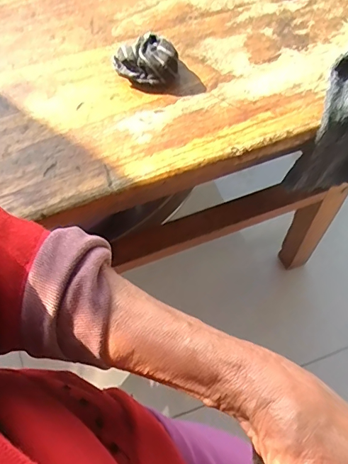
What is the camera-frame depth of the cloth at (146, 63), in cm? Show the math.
Edge pixels: (113, 59), (179, 59)
Physical size parallel to the image plane ≈ 6.7 cm
Size in the image = 179 − 113 = 66 px
Focal length ≈ 440 px
Depth = focal length × physical size / size in the image = 440 × 6.7 / 66 = 44.7 cm
